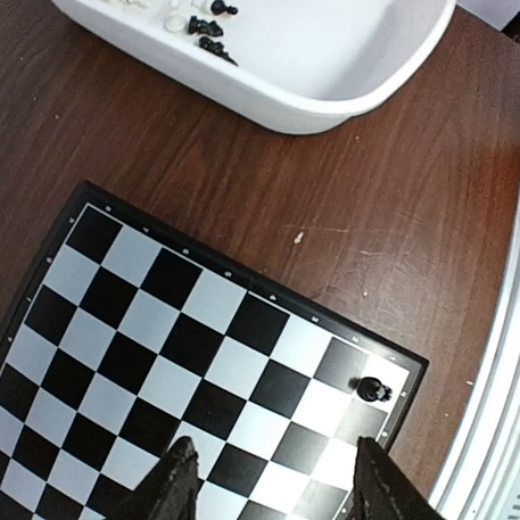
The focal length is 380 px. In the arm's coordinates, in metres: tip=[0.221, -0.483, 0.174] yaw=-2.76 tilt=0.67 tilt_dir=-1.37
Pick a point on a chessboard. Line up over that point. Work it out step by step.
Chessboard: pixel (142, 340)
Going straight down, the gripper lands at: (245, 393)
Error right in the image ≈ -0.067 m
Error up in the image ≈ 0.032 m
Image right, in the arm's axes = (cos(yaw), sin(yaw)) = (cos(-2.76), sin(-2.76)) = (-0.928, -0.372)
Image up, in the arm's axes = (-sin(yaw), cos(yaw)) = (0.372, -0.928)
Move = error right × image right + error up × image up = -0.067 × (-0.928, -0.372) + 0.032 × (0.372, -0.928) = (0.074, -0.005) m
Goal = tip + move = (0.221, -0.483) + (0.074, -0.005) = (0.295, -0.488) m
Distance to move = √(0.074² + (-0.005)²) = 0.074 m
Lined up to begin with (within 0.02 m)? 0.074 ≥ 0.02, so no
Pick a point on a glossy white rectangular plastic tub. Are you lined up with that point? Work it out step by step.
Glossy white rectangular plastic tub: pixel (324, 47)
Going straight down, the gripper lands at: (245, 393)
Error right in the image ≈ 0.063 m
Error up in the image ≈ 0.289 m
Image right, in the arm's axes = (cos(yaw), sin(yaw)) = (cos(-2.76), sin(-2.76)) = (-0.928, -0.372)
Image up, in the arm's axes = (-sin(yaw), cos(yaw)) = (0.372, -0.928)
Move = error right × image right + error up × image up = 0.063 × (-0.928, -0.372) + 0.289 × (0.372, -0.928) = (0.049, -0.292) m
Goal = tip + move = (0.221, -0.483) + (0.049, -0.292) = (0.270, -0.775) m
Distance to move = √(0.049² + (-0.292)²) = 0.296 m
Lined up (within 0.02 m)? 0.296 ≥ 0.02, so no
